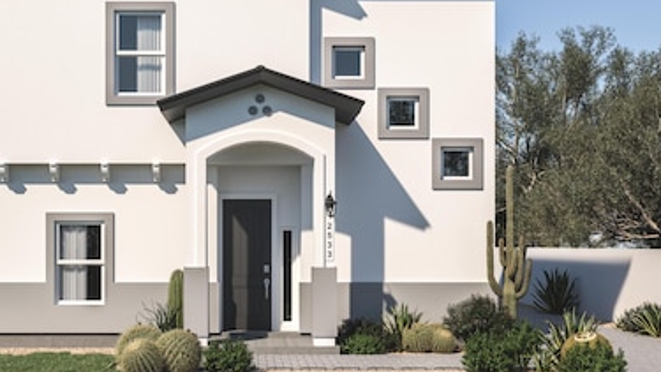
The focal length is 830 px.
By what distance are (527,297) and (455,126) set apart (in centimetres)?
1160

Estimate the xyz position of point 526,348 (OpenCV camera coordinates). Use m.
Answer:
(3.26, 2.71, 14.37)

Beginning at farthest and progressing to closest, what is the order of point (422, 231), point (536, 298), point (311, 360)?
point (536, 298) > point (422, 231) > point (311, 360)

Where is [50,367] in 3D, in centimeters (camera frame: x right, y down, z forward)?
(-481, 312, 1393)

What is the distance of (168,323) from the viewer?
52.8 feet

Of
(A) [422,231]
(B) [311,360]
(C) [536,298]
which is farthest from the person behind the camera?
(C) [536,298]

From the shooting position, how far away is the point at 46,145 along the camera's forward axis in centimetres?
1674

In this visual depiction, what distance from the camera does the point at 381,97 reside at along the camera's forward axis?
701 inches

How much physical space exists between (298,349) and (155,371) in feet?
11.2

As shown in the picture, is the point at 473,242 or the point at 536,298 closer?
the point at 473,242

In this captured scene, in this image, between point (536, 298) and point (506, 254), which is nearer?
point (506, 254)

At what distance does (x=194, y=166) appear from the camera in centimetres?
1594

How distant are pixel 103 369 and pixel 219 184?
482 centimetres

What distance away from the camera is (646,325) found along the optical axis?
19.7m

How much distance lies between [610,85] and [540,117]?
12.2ft

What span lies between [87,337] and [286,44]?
24.2 ft

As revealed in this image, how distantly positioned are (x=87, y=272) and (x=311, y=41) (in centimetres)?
682

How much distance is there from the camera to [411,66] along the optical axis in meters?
17.9

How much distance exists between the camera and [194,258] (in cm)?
1563

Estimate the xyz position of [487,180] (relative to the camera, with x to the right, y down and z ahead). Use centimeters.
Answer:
(328, -12, 1786)

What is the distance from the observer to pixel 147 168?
1708cm

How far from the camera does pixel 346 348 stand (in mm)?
15987

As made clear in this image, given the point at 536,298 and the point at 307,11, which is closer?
the point at 307,11
